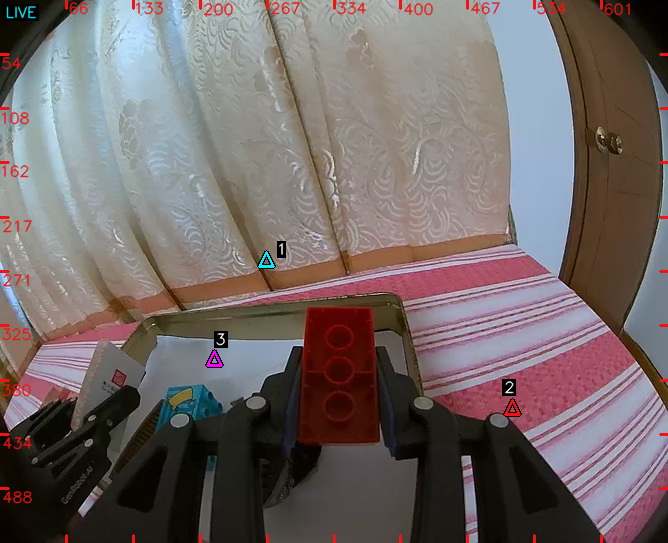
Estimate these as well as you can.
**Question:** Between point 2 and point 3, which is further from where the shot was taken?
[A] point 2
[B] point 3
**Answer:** B

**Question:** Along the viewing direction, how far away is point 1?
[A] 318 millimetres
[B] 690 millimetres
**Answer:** A

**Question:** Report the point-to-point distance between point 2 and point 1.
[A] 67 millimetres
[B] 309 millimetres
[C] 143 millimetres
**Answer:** B

